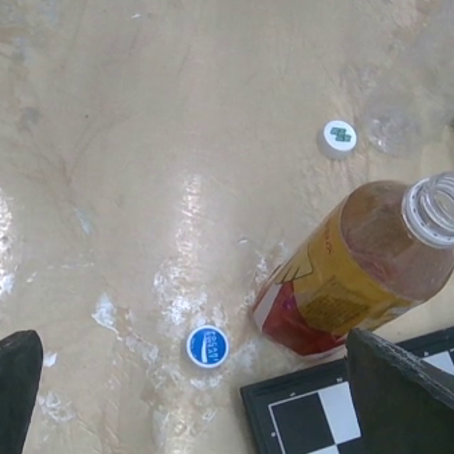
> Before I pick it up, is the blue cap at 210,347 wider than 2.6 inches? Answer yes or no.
No
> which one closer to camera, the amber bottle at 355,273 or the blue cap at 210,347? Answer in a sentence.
Looking at the amber bottle at 355,273 and the blue cap at 210,347, what sits nearer the lens is the amber bottle.
